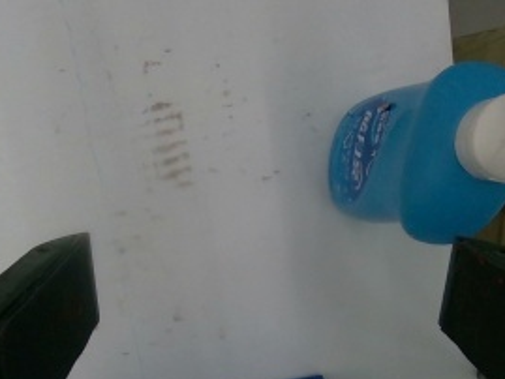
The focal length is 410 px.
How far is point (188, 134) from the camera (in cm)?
33.4
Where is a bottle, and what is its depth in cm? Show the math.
Location: (442, 141)
Edges: (411, 234), (474, 62)
Span in the image = √((474 - 411)² + (234 - 62)²) = 183 px
True span ≈ 8.1 cm
Distance = focal length × true span / span in the image = 410 × 8.1 / 183 = 18.1 cm
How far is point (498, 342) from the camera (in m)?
0.080
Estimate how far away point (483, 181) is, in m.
0.165
